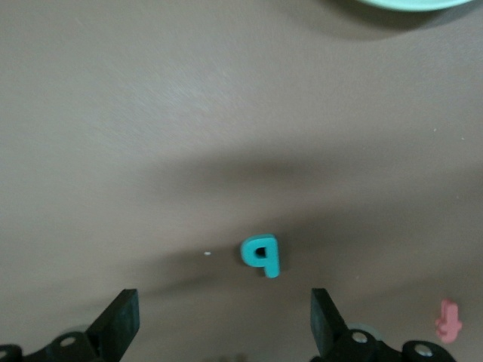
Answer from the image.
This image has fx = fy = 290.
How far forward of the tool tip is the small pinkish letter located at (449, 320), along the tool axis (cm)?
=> 6.7 centimetres
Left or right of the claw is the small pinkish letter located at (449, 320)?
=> right
